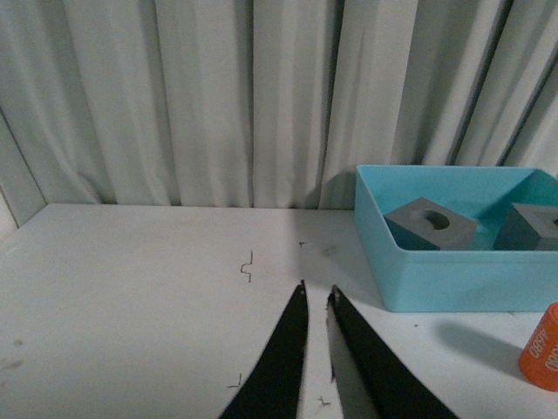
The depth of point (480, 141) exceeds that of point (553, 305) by 22.0 centimetres.
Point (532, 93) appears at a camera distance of 52.4 centimetres.
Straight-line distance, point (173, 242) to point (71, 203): 25.1 centimetres.
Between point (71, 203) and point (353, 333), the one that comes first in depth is point (353, 333).
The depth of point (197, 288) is 47.3 centimetres.
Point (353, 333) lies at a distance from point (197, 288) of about 42.1 centimetres.
